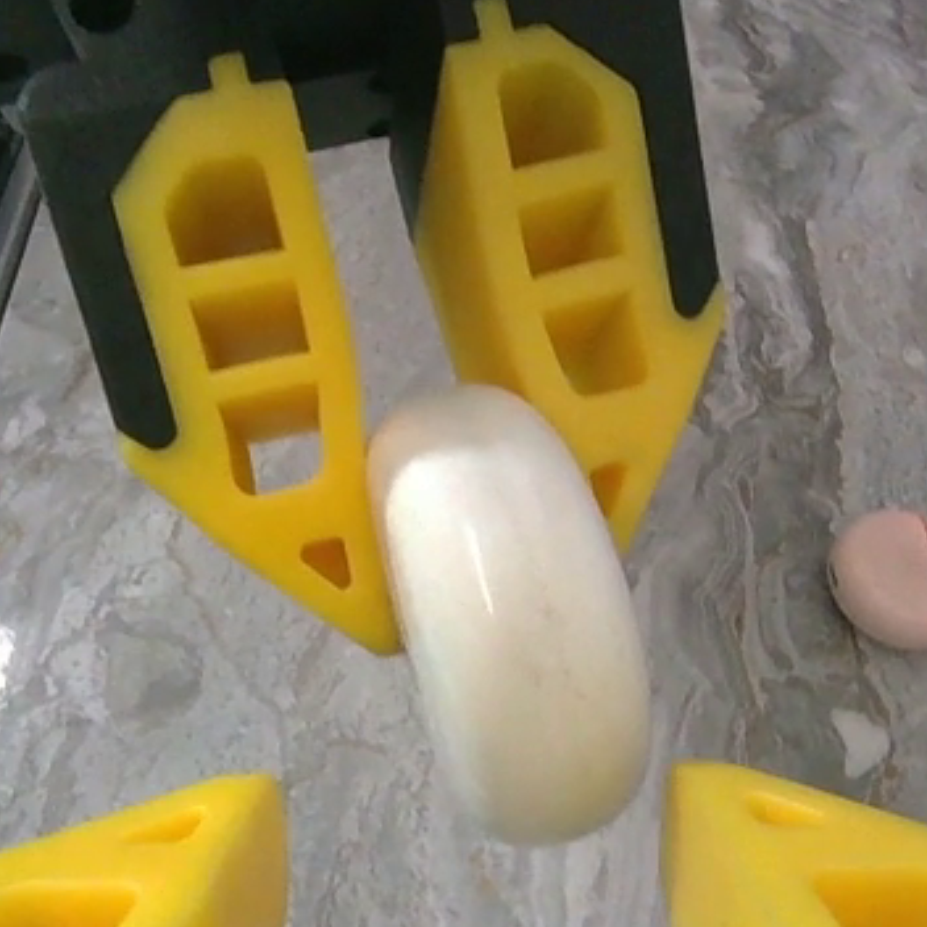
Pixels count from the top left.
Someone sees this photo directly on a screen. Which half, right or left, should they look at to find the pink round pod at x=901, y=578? right
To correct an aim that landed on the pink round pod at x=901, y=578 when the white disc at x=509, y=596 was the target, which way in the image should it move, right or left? left
